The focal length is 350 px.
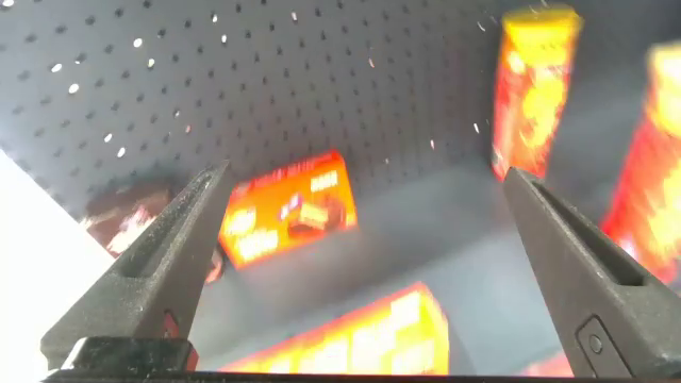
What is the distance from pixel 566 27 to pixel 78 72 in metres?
0.487

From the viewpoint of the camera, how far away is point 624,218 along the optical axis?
0.357 metres

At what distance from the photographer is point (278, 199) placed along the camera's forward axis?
43.5 centimetres

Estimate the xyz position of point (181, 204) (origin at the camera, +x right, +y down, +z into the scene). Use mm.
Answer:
(-43, 1, 95)

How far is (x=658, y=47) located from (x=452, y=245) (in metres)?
0.528

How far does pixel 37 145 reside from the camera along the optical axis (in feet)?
1.125

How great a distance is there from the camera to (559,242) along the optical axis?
87 millimetres

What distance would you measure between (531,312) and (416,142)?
266 millimetres

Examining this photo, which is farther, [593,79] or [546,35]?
[593,79]

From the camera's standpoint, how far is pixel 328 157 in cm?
45.8

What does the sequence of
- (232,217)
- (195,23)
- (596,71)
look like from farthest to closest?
(596,71) > (232,217) > (195,23)

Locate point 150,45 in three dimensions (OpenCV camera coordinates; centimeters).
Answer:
(-18.3, -14.8, 33.2)

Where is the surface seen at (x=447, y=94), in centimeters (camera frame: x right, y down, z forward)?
(14.8, -14.6, 48.6)

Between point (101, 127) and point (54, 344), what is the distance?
367 mm

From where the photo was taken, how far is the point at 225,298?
0.432m

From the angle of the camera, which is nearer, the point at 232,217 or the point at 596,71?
the point at 232,217

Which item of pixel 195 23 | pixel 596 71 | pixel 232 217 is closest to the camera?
pixel 195 23

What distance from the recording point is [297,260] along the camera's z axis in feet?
1.509

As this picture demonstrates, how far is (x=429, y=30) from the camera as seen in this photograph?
0.428 metres

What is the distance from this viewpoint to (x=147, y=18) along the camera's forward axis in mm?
319

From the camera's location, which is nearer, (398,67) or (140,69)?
(140,69)

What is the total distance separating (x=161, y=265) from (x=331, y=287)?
1.156 feet

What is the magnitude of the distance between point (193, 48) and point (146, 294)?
13.45 inches
